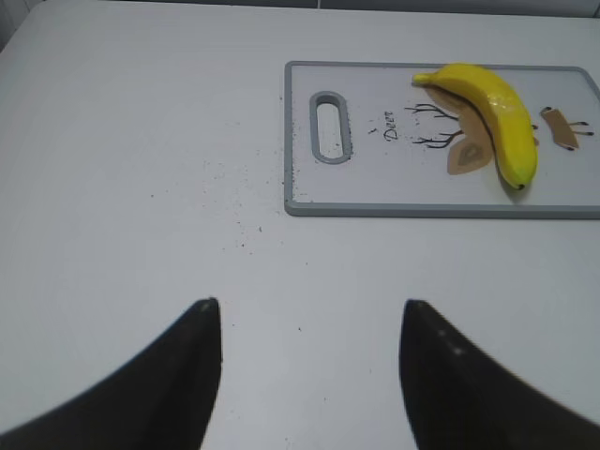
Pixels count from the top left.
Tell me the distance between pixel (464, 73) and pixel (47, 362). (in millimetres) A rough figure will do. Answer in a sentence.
The straight-line distance between pixel (464, 73) and pixel (47, 362) is 467 mm.
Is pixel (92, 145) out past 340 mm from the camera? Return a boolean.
True
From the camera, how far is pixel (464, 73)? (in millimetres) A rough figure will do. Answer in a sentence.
Seen from the camera, pixel (464, 73) lies at a depth of 497 mm.
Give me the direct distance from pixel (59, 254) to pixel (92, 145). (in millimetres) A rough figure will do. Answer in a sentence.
A straight line from pixel (59, 254) to pixel (92, 145) would be 130 mm long.
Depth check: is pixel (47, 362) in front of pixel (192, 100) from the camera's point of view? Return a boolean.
True
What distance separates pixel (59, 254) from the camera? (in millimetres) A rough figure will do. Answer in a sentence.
Pixel (59, 254) lies at roughly 383 mm from the camera.
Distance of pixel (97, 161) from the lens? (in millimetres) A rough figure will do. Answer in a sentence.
As far as I can tell, pixel (97, 161) is 450 mm from the camera.
